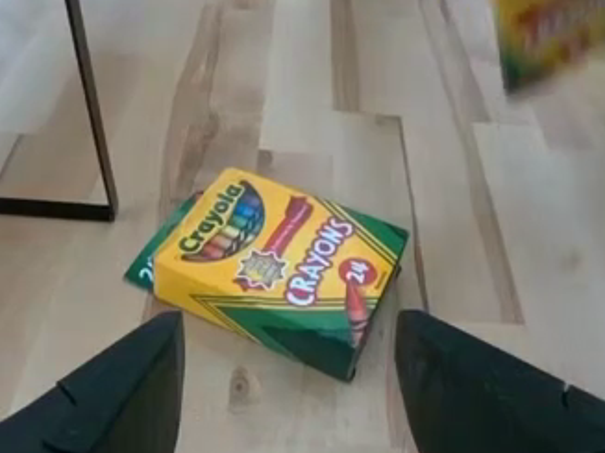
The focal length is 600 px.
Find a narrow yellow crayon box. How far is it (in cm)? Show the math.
Position in the image: (276, 261)
Opposite edges: (179, 225), (376, 305)
Span in pixels = sqrt((376 - 179)**2 + (305 - 225)**2) = 213 px
Physical span ~ 9.5 cm
Depth = focal length * physical span / span in pixels = 600 * 9.5 / 213 = 26.8 cm
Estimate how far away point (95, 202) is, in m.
0.325
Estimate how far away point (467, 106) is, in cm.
39.0
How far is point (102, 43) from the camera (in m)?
0.435
